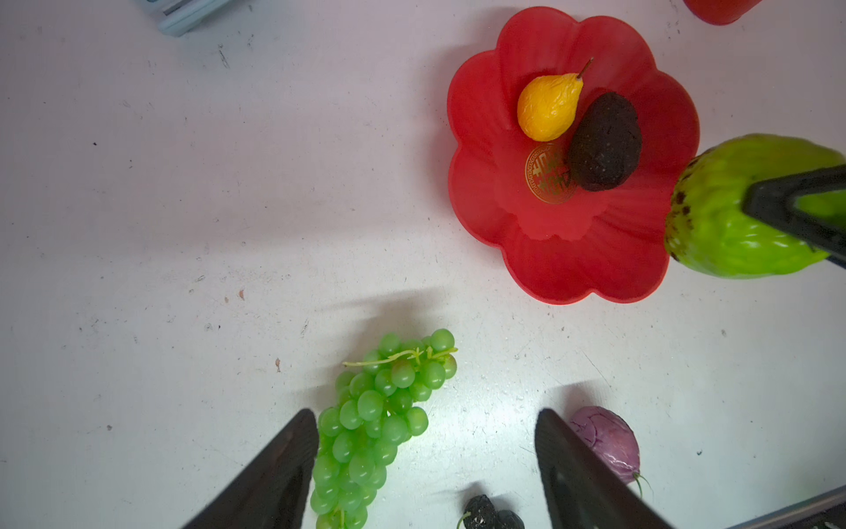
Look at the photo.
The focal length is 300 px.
- offset from gripper axis to the bumpy green fruit at column 718, row 241: Right by 16.5 centimeters / up by 2.3 centimeters.
- the red scalloped fruit bowl at column 580, row 241 side relative to gripper (left/right): Right.
